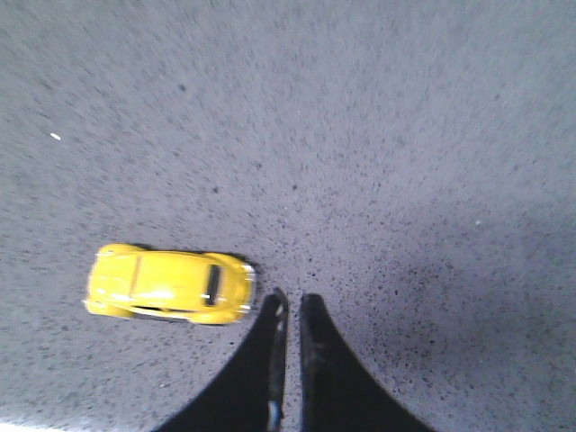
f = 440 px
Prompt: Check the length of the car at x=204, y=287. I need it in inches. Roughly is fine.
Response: 4 in

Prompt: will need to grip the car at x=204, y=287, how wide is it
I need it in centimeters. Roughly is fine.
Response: 4 cm

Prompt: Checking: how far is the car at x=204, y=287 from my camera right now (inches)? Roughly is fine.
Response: 11 in

